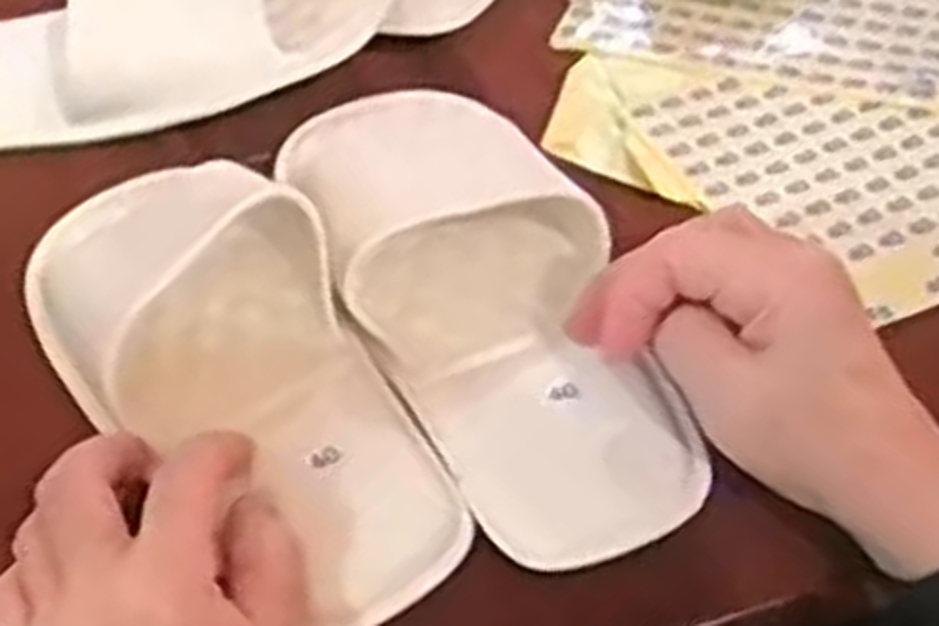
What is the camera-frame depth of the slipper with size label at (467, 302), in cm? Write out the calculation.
Edges: (385, 93), (628, 551)
True span across the view ≈ 18.5 cm
Span in pixels = √((628 - 385)² + (551 - 93)²) = 518 px
Focal length ≈ 1410 px
Depth = focal length · true span / span in pixels = 1410 · 18.5 / 518 = 50.4 cm
